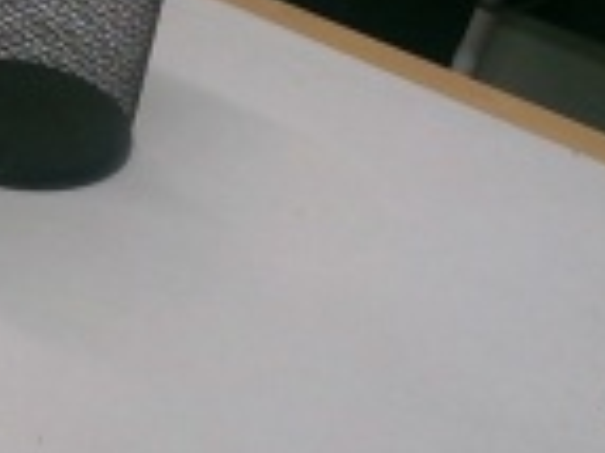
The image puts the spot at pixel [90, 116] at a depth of 28.0 cm.
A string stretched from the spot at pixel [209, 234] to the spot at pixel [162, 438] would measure 9.1 cm.
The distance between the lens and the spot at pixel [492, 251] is 34.2 cm.
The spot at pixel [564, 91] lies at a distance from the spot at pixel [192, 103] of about 148.2 cm.
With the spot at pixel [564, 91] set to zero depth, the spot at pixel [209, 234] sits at -145.3 cm.
